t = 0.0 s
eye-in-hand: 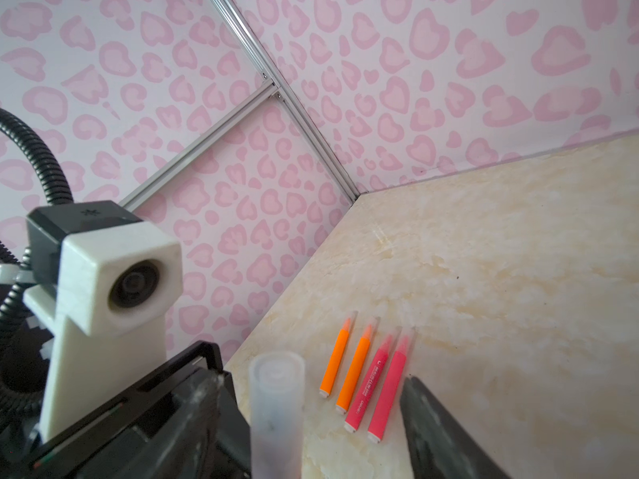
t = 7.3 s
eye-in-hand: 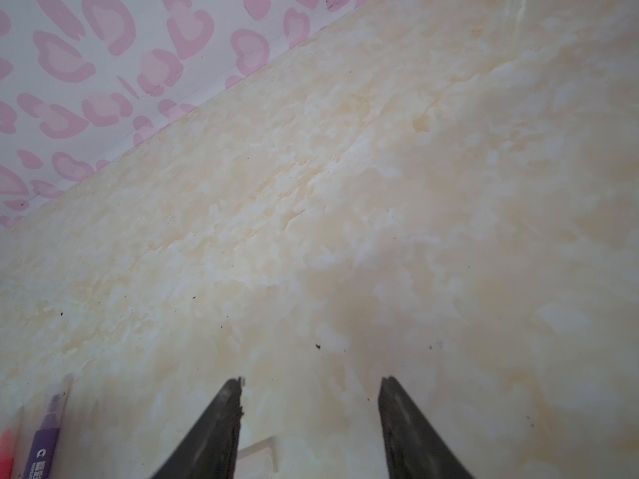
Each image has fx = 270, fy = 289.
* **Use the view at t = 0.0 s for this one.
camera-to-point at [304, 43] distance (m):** 0.64
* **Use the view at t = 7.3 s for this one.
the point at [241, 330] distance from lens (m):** 0.21
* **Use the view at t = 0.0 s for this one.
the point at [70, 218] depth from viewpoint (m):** 0.09
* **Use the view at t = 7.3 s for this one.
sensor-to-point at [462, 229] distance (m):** 0.19
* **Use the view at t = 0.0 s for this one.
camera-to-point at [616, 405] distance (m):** 0.21
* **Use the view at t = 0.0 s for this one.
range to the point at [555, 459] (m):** 0.21
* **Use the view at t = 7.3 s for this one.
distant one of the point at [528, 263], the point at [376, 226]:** point at [376, 226]
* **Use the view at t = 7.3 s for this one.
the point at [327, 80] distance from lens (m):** 0.32
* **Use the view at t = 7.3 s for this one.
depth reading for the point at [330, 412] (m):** 0.17
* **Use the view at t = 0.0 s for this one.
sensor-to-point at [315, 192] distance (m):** 0.85
